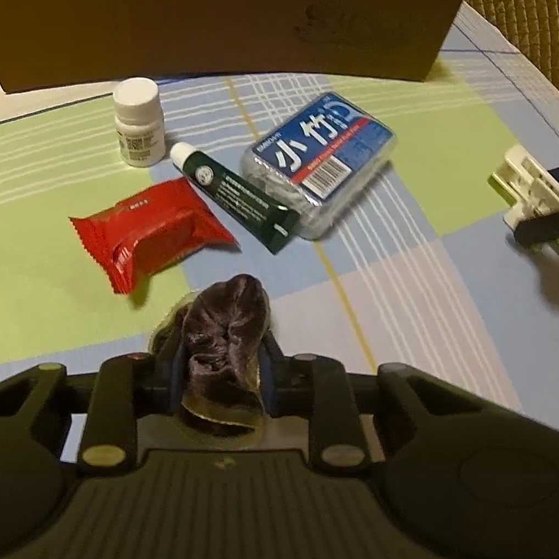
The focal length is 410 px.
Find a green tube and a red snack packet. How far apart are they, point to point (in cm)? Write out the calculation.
Green tube: at (238, 198), depth ≈ 20.9 cm
Red snack packet: at (150, 231), depth ≈ 17.9 cm
Offset in the image plane ≈ 4.3 cm
Depth offset = 20.9 − 17.9 = 3.0 cm
Straight-line distance = √(offset in the image plane² + depth offset²) = √(4.3² + 3.0²) = 5.2 cm
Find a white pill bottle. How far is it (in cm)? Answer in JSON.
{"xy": [140, 122], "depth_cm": 20.5}
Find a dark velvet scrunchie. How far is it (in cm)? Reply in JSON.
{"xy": [227, 323], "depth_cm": 14.5}
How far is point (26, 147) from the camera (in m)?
0.237
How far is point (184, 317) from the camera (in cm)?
15.1
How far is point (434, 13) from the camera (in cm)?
23.6
